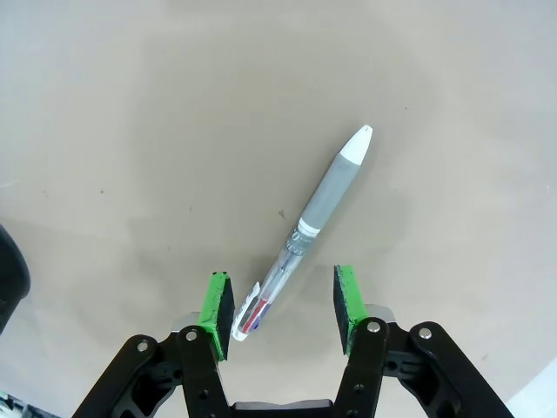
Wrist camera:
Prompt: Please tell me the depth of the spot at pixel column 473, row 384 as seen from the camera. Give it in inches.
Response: 2.7

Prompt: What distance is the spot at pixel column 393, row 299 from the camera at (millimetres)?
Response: 185

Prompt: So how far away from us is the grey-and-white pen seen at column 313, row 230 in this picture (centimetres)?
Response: 14.8

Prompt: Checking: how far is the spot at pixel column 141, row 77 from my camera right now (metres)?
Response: 0.113

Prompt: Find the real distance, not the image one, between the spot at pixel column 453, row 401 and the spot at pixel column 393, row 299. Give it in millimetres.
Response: 119

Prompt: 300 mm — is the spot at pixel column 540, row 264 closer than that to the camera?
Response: yes

